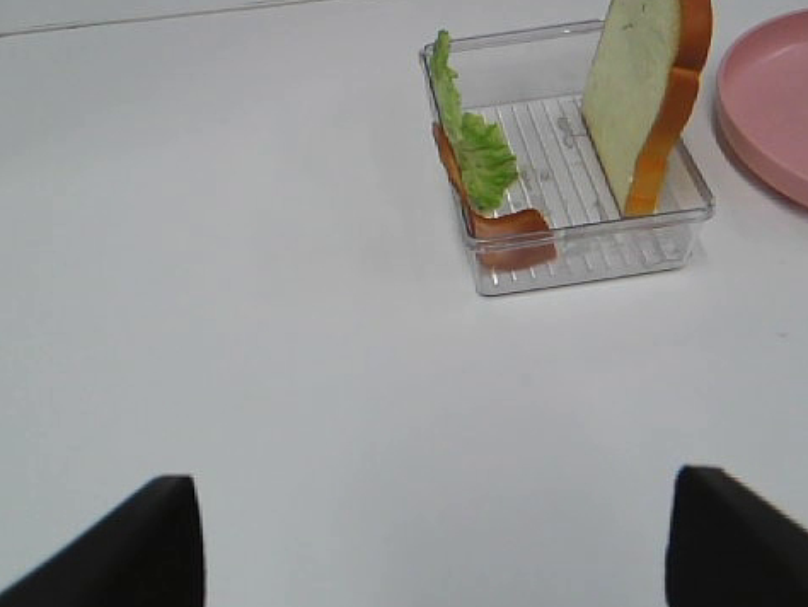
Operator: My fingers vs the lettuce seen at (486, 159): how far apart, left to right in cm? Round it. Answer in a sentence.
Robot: The sideways correction needed to align the end effector with the lettuce seen at (486, 159) is 4 cm to the right.
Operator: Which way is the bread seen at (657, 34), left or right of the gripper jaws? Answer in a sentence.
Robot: To grasp the bread seen at (657, 34), the jaws have to slide right.
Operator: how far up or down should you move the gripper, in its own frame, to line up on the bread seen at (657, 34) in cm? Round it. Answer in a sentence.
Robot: The up/down move of the end effector in its own frame that lines it up with the bread seen at (657, 34) is 5 cm up.
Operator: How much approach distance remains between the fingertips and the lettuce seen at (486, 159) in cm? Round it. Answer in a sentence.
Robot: Along the gripper's pointing direction, the lettuce seen at (486, 159) lies ahead of the fingertips by 44 cm.
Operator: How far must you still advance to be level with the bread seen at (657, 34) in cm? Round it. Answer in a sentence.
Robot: To be level with the bread seen at (657, 34), the gripper must still advance 37 cm.
